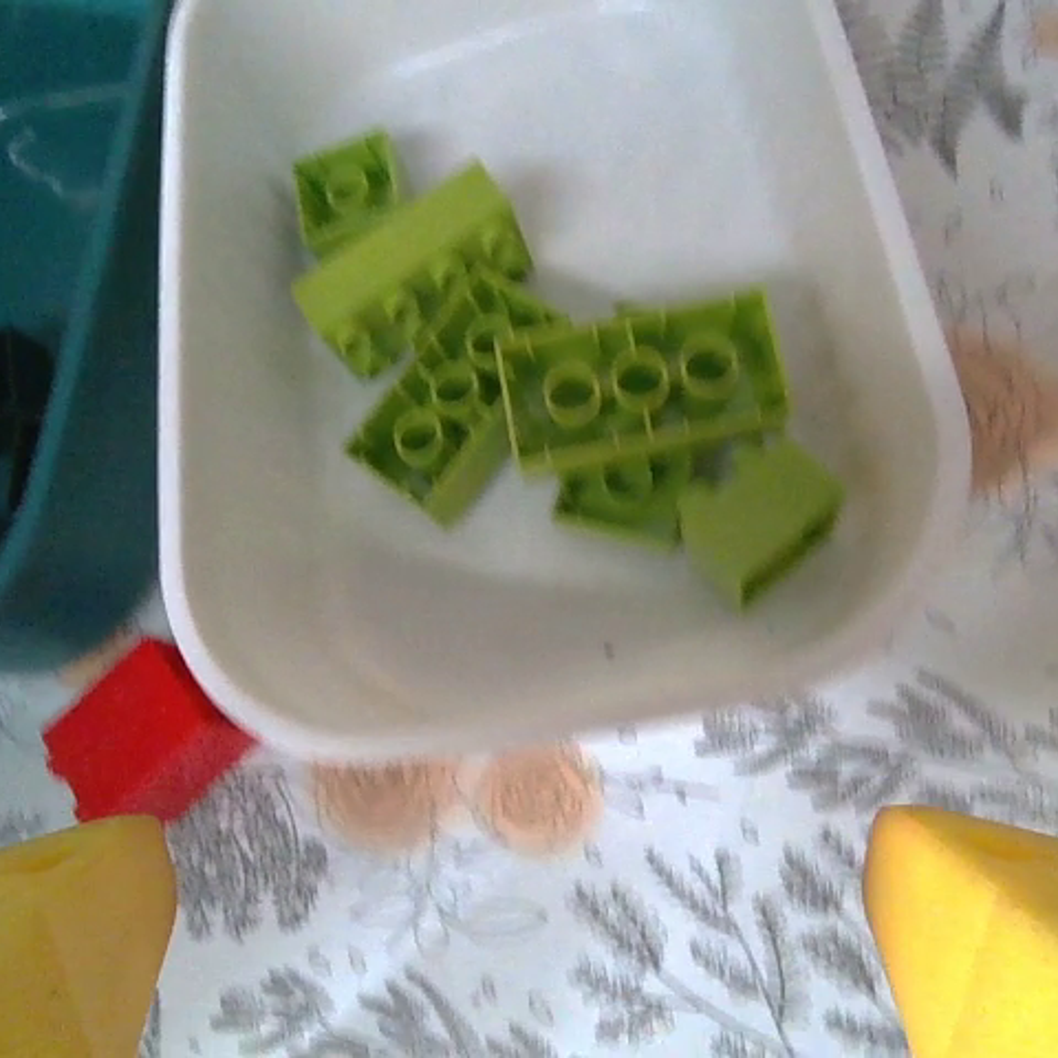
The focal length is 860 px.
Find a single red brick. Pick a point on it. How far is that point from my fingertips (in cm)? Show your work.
Where the fingertips would meet: pixel (519, 856), depth ≈ 9.3 cm
Single red brick: pixel (146, 730), depth ≈ 21.3 cm
Ahead = object depth − fingertip depth = 21.3 − 9.3 = 12.0 cm
Right of the fingertips ≈ -9.1 cm
Down from the fingertips ≈ 1.5 cm
Straight-line distance = √(ahead² + right² + down²) = √(12.0² + (-9.1)² + 1.5²) = 15.1 cm
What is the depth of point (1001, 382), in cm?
21.7
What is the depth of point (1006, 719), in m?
0.20
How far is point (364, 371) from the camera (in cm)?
24.8
